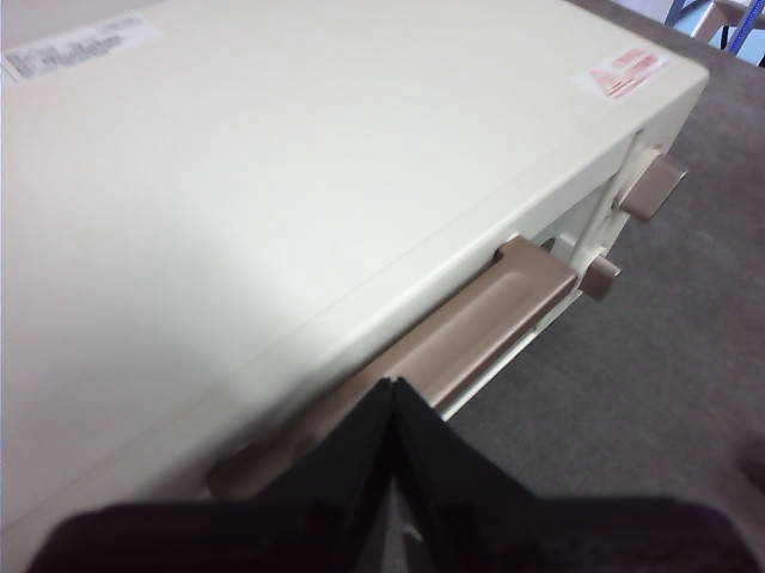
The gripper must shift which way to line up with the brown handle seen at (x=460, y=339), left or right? right
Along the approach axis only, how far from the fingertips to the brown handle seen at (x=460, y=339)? 49 millimeters
